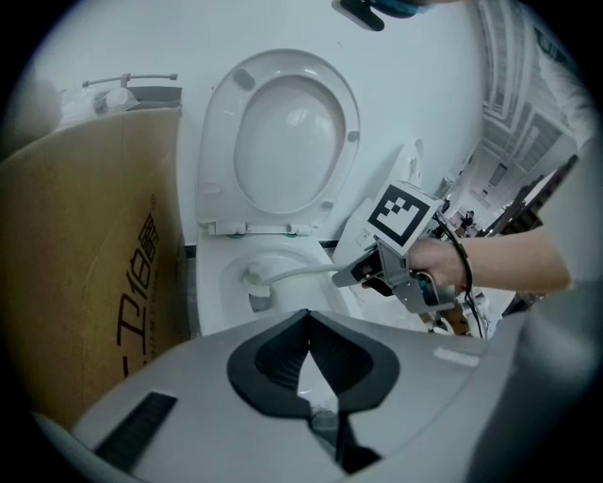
From where the camera sits, does the bowl near (227, 284) lie nearer than point (216, 198)?
A: Yes B: No
B
Estimate the distance from the camera to point (388, 311).
A: 96.5 centimeters B: 68.1 centimeters
A
Tell me if point (351, 361) is beyond 12 centimeters from the camera.
A: Yes B: No
B
How far from the camera would you say point (347, 271) is?
A: 48.4 centimeters B: 32.5 centimeters C: 21.8 centimeters
C
I want to know how far point (216, 198) is from point (347, 271).
A: 14.4 centimeters B: 28.3 centimeters
B
Please estimate how far point (388, 311) lies from the bowl near (227, 284).
A: 41.1 centimeters B: 24.4 centimeters C: 69.3 centimeters D: 116.8 centimeters
D
What's the distance from my viewpoint to point (314, 256)?
A: 22.7 centimeters B: 43.6 centimeters C: 83.8 centimeters D: 11.8 centimeters
B
